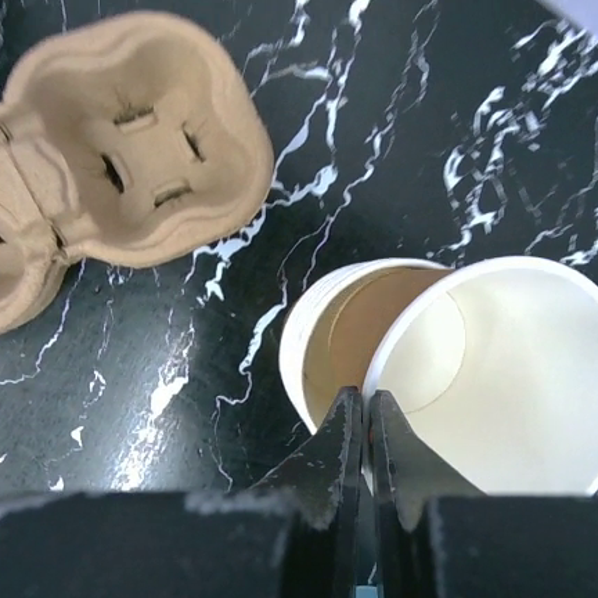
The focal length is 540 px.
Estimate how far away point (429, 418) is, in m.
0.22
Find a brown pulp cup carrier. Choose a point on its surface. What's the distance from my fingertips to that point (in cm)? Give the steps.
Where the fingertips would meet: at (365, 400), depth ≈ 14.9 cm
Brown pulp cup carrier: at (122, 151), depth ≈ 28.3 cm
Ahead = object depth - fingertip depth = 28.3 - 14.9 = 13.4 cm
Right of the fingertips ≈ -12.9 cm
Down from the fingertips ≈ -11.3 cm
Total distance = √(ahead² + right² + down²) = √(13.4² + (-12.9)² + (-11.3)²) = 21.8 cm
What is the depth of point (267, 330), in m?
0.34
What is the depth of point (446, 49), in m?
0.35
